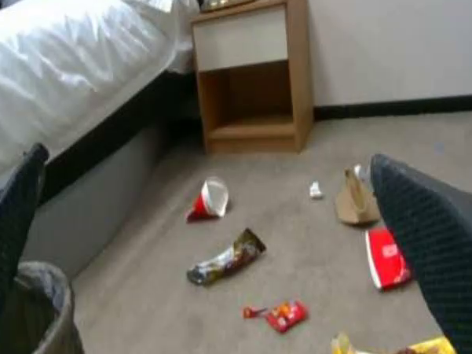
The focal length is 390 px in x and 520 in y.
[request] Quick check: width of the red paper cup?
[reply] 9.3 centimeters
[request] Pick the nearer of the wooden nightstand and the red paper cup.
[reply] the red paper cup
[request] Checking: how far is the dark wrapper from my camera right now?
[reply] 94.6 centimeters
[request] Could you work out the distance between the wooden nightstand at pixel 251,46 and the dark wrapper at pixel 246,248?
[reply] 65.1 centimeters
